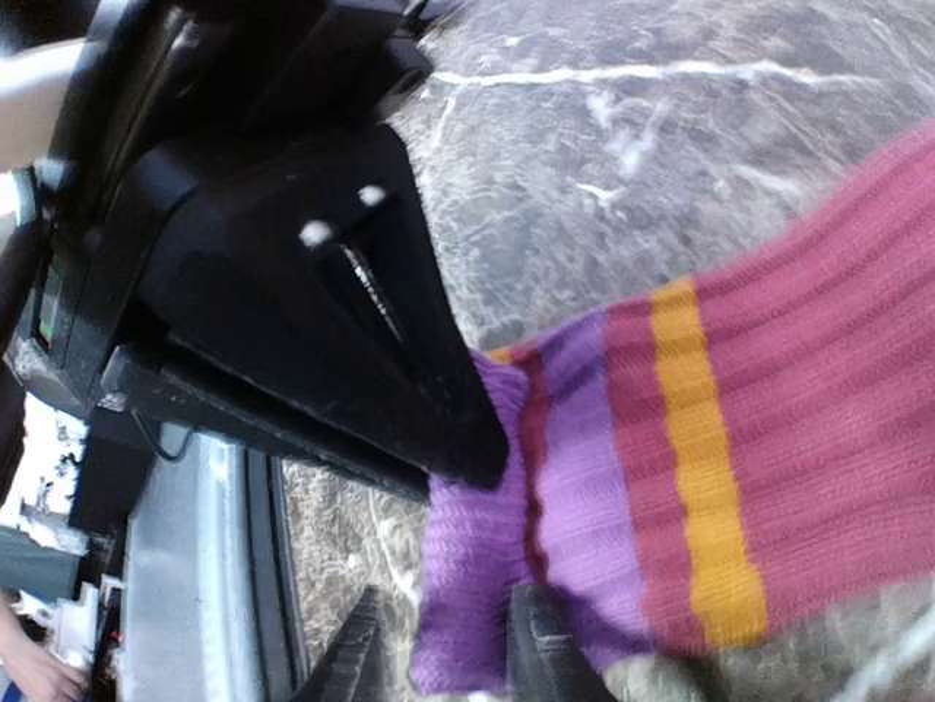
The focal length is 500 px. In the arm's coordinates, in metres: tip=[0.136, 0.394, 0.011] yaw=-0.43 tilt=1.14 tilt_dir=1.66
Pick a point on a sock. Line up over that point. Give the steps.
Sock: at (722, 435)
Going straight down, the gripper lands at: (455, 606)
Gap right in the picture ≈ 0.054 m
Gap up in the picture ≈ 0.027 m
Picture right, in the arm's axes = (cos(yaw), sin(yaw)) = (cos(-0.43), sin(-0.43)) = (0.909, -0.417)
Picture up, in the arm's axes = (-sin(yaw), cos(yaw)) = (0.417, 0.909)
Move = gap right * picture right + gap up * picture up = 0.054 * (0.909, -0.417) + 0.027 * (0.417, 0.909) = (0.060, 0.002) m
New position = tip + move = (0.136, 0.394) + (0.060, 0.002) = (0.196, 0.396) m
Distance to move = sqrt(0.060^2 + 0.002^2) = 0.060 m
Lined up already (within 0.02 m)? 0.060 >= 0.02, so no
